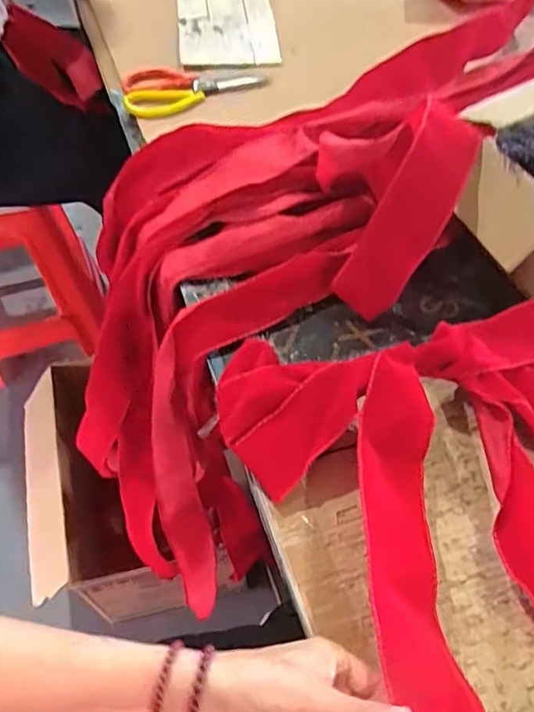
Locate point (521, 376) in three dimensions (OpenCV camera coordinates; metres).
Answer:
(0.223, 0.024, 0.479)

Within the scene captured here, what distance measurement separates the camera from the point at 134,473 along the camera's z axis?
88.8cm

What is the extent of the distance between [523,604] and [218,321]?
36.6cm

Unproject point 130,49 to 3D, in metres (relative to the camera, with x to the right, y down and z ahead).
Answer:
(-0.231, -0.511, 1.119)

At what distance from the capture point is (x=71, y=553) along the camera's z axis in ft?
3.83

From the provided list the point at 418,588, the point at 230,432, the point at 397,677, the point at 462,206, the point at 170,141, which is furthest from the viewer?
the point at 170,141

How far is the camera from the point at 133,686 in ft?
0.99

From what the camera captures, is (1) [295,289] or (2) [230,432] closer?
(2) [230,432]

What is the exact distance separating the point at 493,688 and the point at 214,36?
95.9 centimetres

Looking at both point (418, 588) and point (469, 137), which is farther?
point (469, 137)

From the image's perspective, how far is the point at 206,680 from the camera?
0.29 metres

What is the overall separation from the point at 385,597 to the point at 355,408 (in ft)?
0.52

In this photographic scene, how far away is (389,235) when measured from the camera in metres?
0.55

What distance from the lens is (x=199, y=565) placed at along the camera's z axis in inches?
28.91

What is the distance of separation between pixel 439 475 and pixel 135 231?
46.8 cm

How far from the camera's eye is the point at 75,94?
3.785 feet

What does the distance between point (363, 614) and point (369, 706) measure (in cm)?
10.4

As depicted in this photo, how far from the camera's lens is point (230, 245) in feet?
2.10

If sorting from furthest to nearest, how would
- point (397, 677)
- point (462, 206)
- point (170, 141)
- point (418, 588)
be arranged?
point (170, 141) > point (462, 206) > point (418, 588) > point (397, 677)

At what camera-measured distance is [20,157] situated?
3.647 ft

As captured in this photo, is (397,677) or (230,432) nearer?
(397,677)

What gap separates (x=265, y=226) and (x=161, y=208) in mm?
131

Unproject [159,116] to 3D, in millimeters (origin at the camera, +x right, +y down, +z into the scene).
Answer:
(-138, -302, 833)
